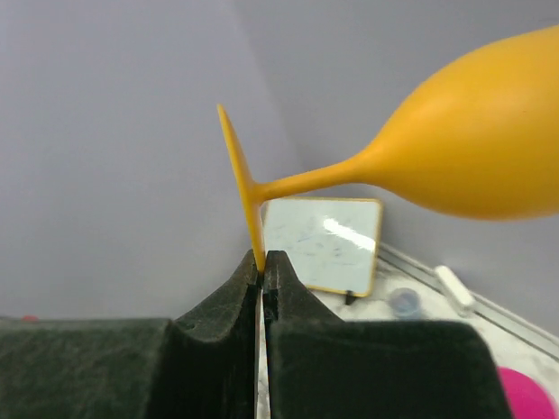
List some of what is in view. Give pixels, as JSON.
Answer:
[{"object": "yellow wine glass", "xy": [479, 140]}]

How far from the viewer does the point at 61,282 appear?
0.704m

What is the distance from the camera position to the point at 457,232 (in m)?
0.623

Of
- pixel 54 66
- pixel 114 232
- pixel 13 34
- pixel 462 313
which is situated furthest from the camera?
pixel 114 232

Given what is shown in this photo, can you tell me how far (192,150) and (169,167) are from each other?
61 millimetres

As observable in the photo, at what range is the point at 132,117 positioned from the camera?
68.0 centimetres

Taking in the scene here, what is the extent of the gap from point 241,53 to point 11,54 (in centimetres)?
40.6

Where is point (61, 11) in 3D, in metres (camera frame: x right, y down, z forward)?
(-0.352, -0.320, 0.571)

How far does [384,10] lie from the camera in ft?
1.520

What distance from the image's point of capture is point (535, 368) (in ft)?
1.795

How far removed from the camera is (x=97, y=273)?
2.422 ft

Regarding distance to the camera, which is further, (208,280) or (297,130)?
(208,280)

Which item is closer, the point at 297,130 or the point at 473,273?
the point at 473,273

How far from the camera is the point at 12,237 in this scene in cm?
63.0

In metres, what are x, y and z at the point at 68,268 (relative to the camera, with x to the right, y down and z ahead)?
(-0.420, 0.116, 0.701)

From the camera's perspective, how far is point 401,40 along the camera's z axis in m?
0.471

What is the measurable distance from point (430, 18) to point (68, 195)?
65.5 cm

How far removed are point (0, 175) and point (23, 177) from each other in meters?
0.032
